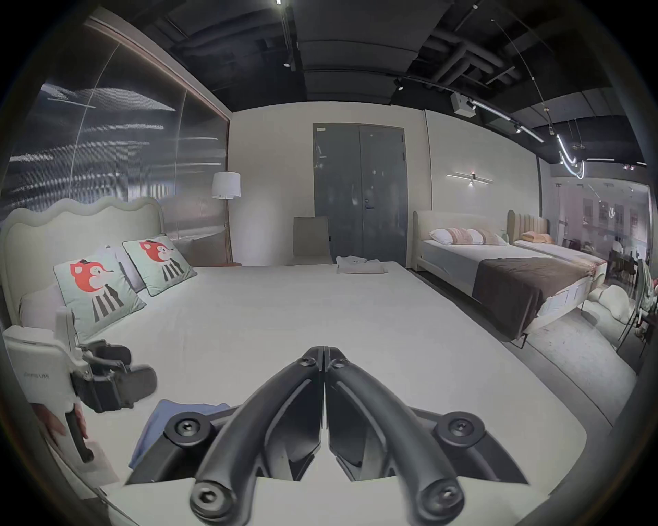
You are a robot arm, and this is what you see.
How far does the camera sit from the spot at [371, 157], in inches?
~104.3 in.

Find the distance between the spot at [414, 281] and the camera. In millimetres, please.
~974 mm.

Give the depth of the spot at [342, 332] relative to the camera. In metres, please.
~0.564 m.

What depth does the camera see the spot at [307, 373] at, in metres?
~0.081 m.

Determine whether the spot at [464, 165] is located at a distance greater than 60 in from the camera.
Yes.

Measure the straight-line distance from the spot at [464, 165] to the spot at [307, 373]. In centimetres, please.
~396.2 cm.

